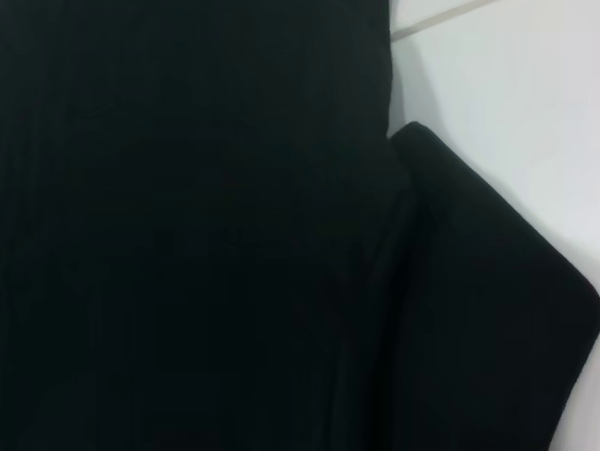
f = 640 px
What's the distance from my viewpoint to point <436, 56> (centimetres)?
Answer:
Somewhere near 29.5 cm.
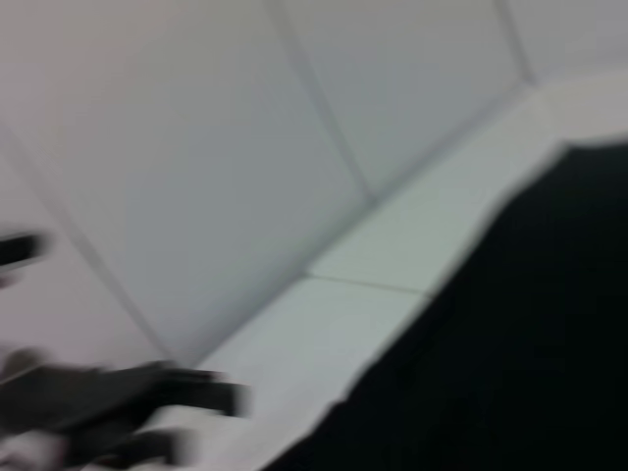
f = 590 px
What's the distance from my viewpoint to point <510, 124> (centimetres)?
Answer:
Somewhere near 95.5 cm.
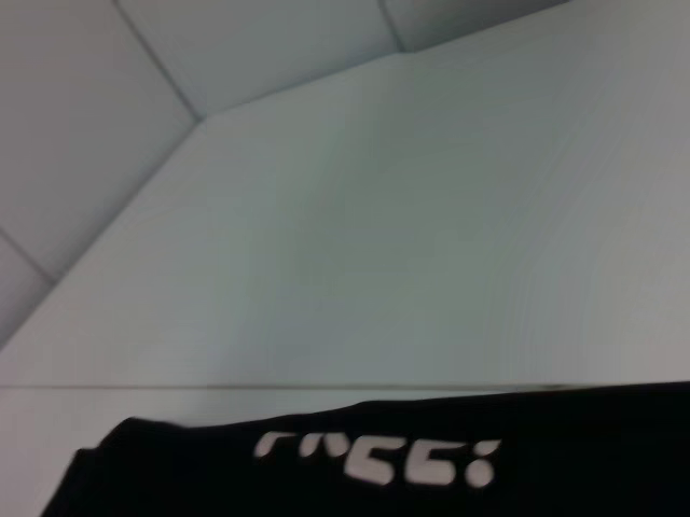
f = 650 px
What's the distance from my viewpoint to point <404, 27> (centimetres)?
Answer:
Somewhere near 88.3 cm.
